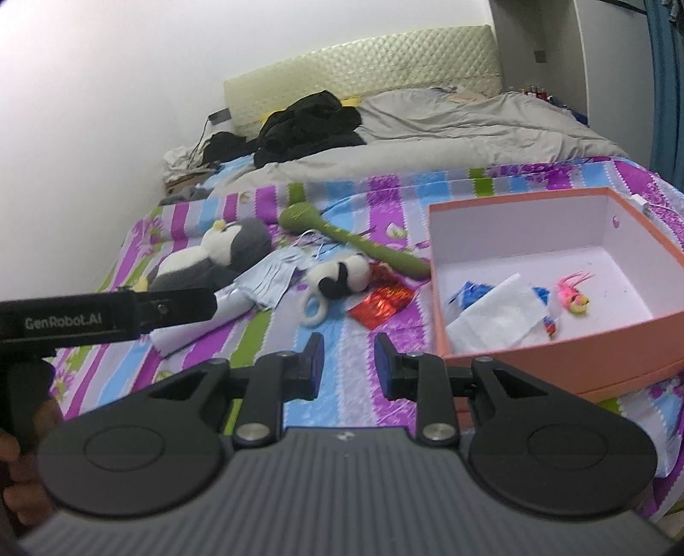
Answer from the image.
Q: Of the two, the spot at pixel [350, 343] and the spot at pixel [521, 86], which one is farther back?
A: the spot at pixel [521, 86]
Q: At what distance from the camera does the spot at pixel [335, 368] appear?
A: approximately 399 mm
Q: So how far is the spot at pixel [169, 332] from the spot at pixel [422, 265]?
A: approximately 450 mm
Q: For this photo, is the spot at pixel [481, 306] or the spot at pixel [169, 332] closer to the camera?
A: the spot at pixel [481, 306]
